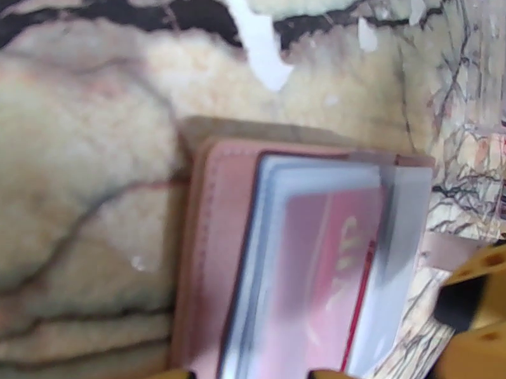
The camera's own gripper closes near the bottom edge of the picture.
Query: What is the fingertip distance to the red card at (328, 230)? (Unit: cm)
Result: 4.6cm.
